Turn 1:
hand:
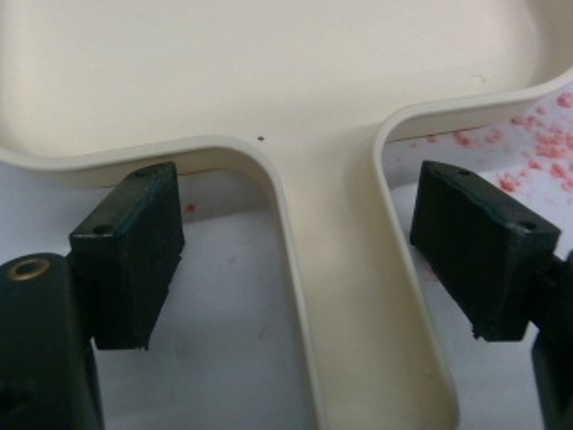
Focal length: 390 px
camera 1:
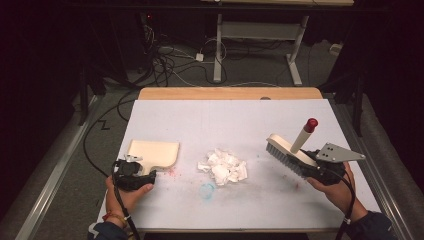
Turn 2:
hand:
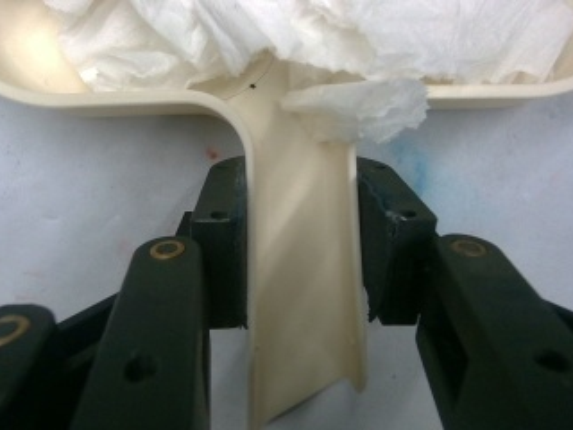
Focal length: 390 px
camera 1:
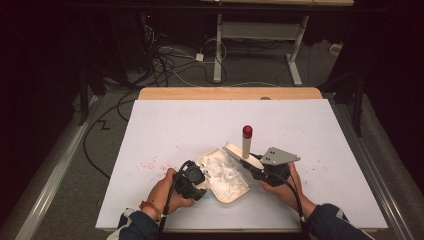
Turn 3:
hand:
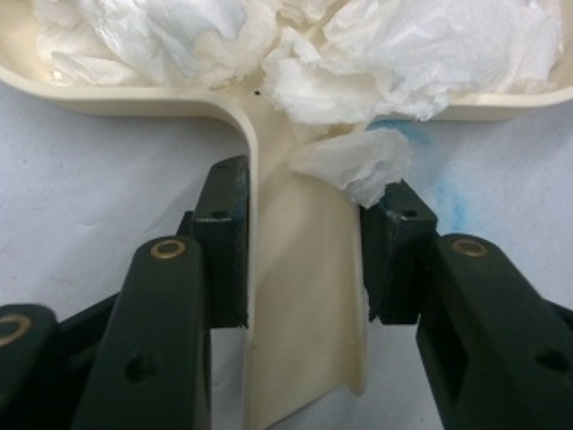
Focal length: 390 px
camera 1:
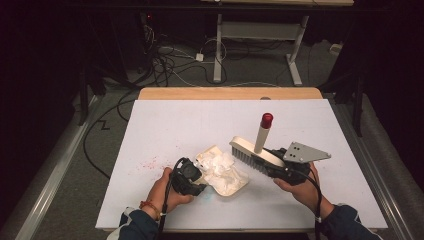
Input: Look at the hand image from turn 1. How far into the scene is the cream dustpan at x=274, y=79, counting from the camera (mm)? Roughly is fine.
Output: 114
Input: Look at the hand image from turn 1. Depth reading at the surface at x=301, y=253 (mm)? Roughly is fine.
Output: 99
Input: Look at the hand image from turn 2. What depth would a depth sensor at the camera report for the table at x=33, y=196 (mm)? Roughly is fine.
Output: 106
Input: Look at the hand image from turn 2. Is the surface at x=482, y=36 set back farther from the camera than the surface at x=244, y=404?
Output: Nope
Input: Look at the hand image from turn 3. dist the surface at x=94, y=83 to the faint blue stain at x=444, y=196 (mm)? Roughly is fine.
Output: 96
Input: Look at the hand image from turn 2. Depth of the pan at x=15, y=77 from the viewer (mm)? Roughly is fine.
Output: 84
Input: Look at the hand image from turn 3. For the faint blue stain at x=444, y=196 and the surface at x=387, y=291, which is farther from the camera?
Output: faint blue stain at x=444, y=196
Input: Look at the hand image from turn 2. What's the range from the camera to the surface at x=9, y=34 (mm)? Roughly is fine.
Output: 89
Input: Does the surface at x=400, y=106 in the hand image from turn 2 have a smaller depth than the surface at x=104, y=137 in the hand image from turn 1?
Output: Yep
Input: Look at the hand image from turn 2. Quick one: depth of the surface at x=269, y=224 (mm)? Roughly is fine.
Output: 90
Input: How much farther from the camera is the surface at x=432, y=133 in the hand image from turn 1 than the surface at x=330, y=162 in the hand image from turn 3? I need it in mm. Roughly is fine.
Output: 26
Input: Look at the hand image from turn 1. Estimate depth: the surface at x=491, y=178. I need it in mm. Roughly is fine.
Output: 109
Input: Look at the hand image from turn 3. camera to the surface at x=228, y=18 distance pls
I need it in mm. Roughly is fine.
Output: 80
